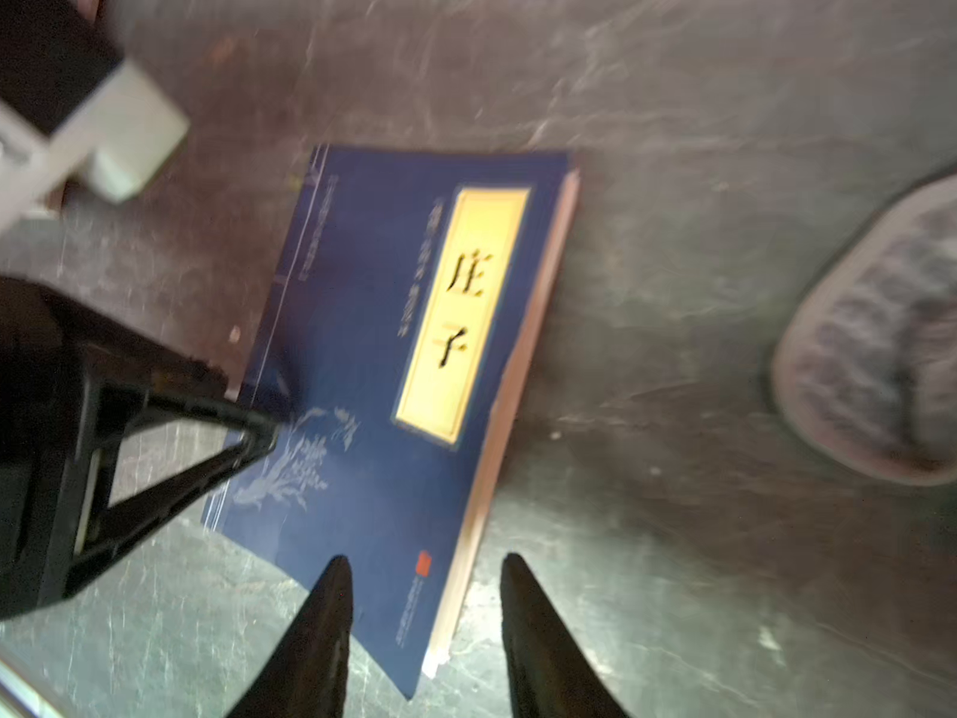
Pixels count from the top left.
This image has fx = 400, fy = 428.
Question: Could you work out how far sideways the hand needs to shift to line up with the grey striped cloth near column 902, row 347 in m? Roughly is fine. Format: JSON Use signs: + is right.
Answer: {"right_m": 0.17}

Question: How far must the jaws travel forward to reach the level of the grey striped cloth in m? Roughly is fine. Format: JSON
Answer: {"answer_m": 0.07}

Question: Per the end effector's camera, does it need to go up or down to point at the grey striped cloth? Format: JSON
Answer: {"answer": "up"}

